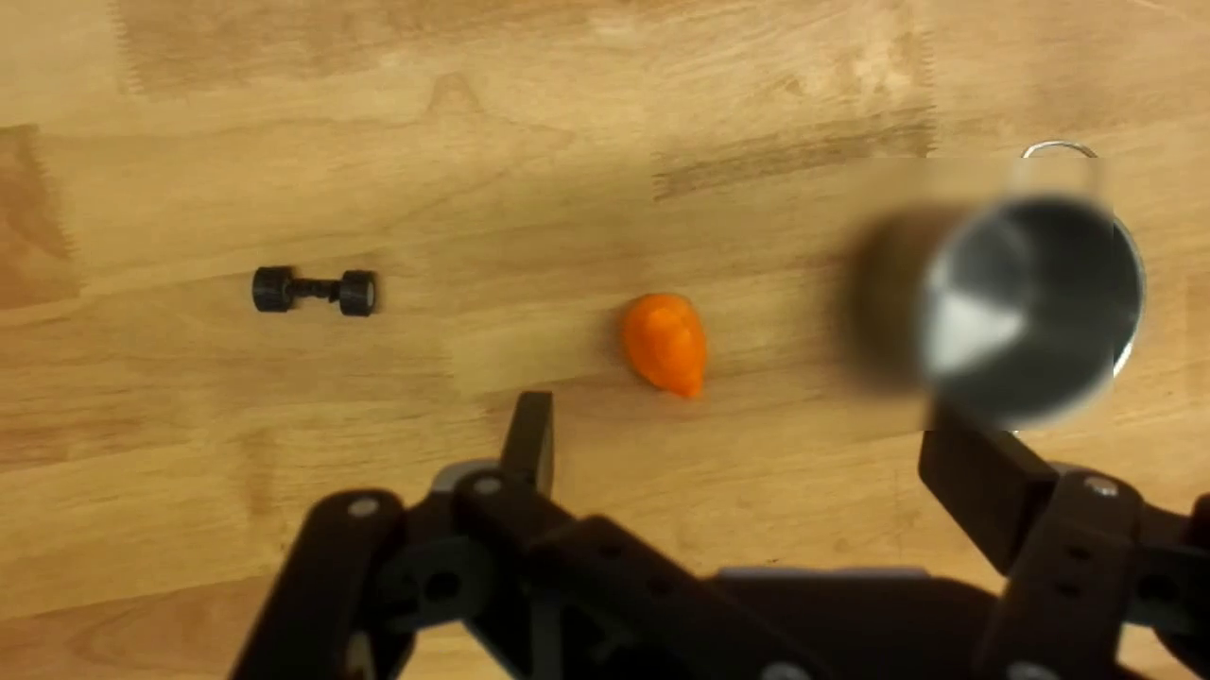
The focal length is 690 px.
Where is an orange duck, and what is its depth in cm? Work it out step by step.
Location: (664, 343)
Opposite edges: (662, 294), (662, 390)
Size in pixels = 390 - 294 = 96 px
Physical size ≈ 4.4 cm
Distance = focal length * physical size / size in pixels = 690 * 4.4 / 96 = 31.6 cm
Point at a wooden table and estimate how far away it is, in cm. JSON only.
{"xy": [530, 190], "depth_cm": 32.2}
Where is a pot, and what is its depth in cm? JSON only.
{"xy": [1040, 303], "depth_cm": 33.3}
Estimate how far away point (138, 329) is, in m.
0.328
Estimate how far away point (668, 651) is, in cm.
7.3
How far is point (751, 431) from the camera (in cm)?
35.6
